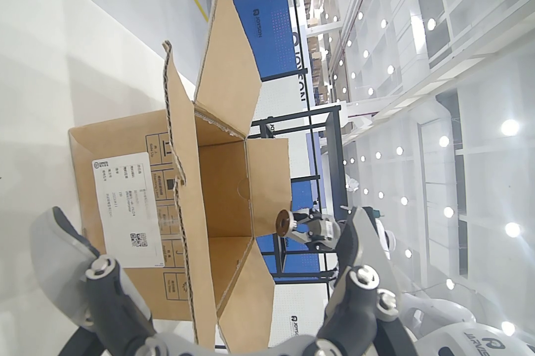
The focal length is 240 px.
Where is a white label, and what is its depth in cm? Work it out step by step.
Position in the image: (125, 194)
Edge pixels: (119, 156), (137, 267)
Size in pixels = sqrt((137 - 119)^2 + (267 - 156)^2) = 112 px
Physical size ≈ 12.9 cm
Depth = focal length * physical size / size in pixels = 240 * 12.9 / 112 = 27.6 cm
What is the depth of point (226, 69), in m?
0.260
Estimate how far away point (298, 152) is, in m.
3.188
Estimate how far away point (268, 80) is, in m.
3.137
